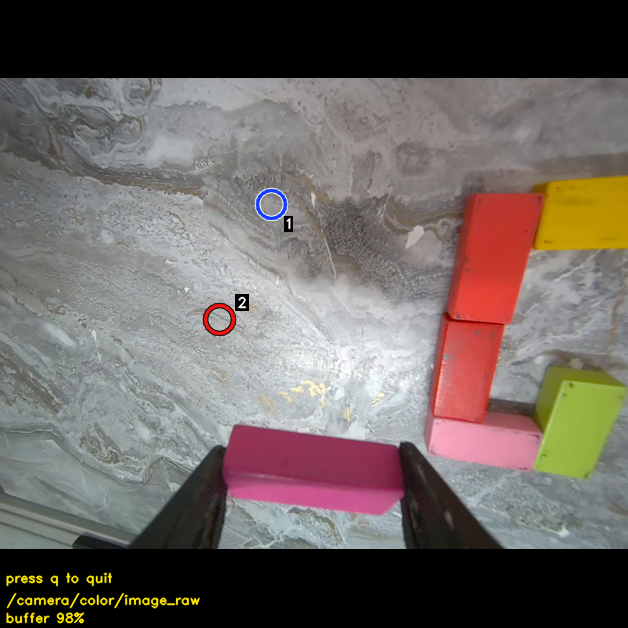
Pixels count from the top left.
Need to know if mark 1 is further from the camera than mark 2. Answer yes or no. no
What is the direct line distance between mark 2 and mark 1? 8.5cm
